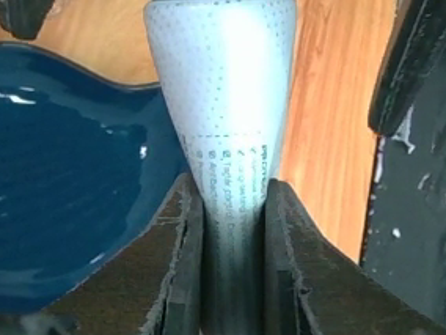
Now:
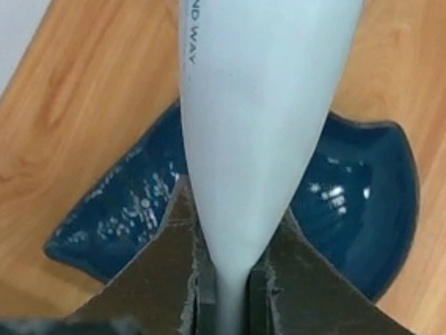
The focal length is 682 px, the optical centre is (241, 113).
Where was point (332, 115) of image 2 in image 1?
[101, 80]
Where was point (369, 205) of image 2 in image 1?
[146, 167]
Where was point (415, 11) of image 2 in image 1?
out of view
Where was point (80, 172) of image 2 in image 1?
out of view
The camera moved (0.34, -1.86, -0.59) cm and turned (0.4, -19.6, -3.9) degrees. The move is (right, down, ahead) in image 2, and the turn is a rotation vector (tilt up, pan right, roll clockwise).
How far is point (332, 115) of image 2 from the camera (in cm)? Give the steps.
Same point in image 1: (101, 80)
Lens distortion: small
Corrected for the turn = (101, 80) rotated by (-0.4, 19.6, 3.9) degrees = (339, 84)
Parallax in y = 84 - 115 = -31 px
Pixels from centre = 84 - 113 = -29 px
Depth = (focal length * move down - pixels from centre * move ahead) / parallax = (682 * (-1.86) - (-29) * (-0.59)) / (-31) = (-1268.52 - 17.11) / (-31) = -1285.63 / (-31) = 41.5 cm
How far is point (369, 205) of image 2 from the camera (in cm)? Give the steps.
Same point in image 1: (146, 167)
Lens distortion: small
Corrected for the turn = (146, 167) rotated by (-0.4, 19.6, 3.9) degrees = (378, 174)
Parallax in y = 174 - 205 = -31 px
Pixels from centre = 174 - 113 = 61 px
Depth = (focal length * move down - pixels from centre * move ahead) / parallax = (682 * (-1.86) - 61 * (-0.59)) / (-31) = (-1268.52 - (-35.99)) / (-31) = -1232.53 / (-31) = 39.8 cm
